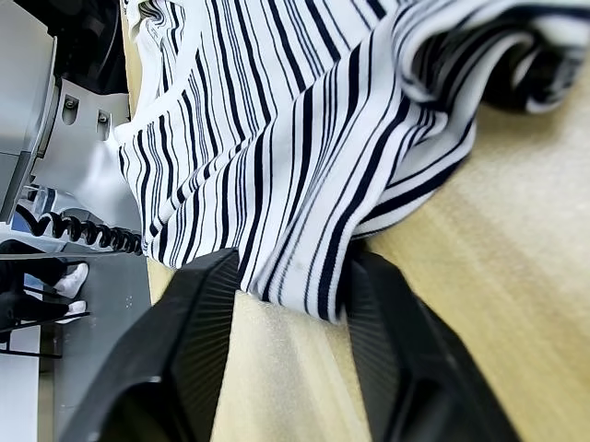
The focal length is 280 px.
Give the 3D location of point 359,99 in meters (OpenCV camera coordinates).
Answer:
(0.020, -0.041, 0.084)

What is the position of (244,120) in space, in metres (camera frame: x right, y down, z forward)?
(-0.023, -0.055, 0.133)

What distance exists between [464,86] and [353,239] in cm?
4.5

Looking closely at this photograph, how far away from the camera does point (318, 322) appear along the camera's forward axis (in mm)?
89

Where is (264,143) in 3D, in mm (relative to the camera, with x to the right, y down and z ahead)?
(-12, -38, 112)

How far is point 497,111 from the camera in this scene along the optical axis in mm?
65

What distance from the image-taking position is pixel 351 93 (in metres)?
0.086

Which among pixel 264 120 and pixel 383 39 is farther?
pixel 264 120

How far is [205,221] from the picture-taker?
0.452 feet

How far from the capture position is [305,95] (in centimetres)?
9.9

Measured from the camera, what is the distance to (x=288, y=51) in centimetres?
11.7

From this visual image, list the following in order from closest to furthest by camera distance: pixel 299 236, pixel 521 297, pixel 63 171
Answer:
pixel 521 297 < pixel 299 236 < pixel 63 171

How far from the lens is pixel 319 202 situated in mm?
85

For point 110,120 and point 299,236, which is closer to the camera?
point 299,236

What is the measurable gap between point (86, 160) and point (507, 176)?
0.277 m

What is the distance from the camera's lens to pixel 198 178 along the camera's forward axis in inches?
5.89

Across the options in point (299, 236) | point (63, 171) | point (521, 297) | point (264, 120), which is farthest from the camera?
point (63, 171)

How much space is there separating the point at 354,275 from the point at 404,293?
0.048 ft

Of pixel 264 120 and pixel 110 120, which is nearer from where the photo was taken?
pixel 264 120

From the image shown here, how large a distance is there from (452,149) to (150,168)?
0.585 feet

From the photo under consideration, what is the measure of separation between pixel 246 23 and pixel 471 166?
0.135 meters

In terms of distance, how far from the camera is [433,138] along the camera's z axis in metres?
0.072
